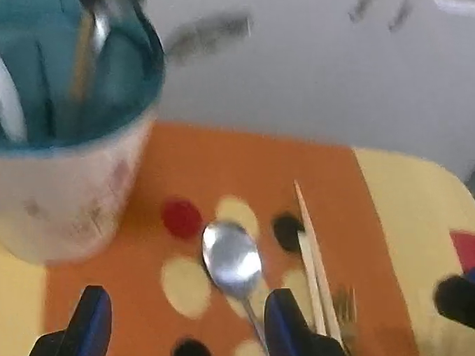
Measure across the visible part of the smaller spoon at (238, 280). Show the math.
Physical size ≈ 8.1 cm
Edge pixels: (219, 221), (258, 340)
Apparent size = √((258 - 219)² + (340 - 221)²) = 125 px
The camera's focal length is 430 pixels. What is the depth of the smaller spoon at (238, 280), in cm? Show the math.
Distance = focal length · physical size / apparent size = 430 · 8.1 / 125 = 27.9 cm
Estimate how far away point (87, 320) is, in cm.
10.2
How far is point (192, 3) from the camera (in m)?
0.546
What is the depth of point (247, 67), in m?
0.631
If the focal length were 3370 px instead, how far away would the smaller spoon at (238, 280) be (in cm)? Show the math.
Distance = focal length · physical size / apparent size = 3370 · 8.1 / 125 = 218.4 cm
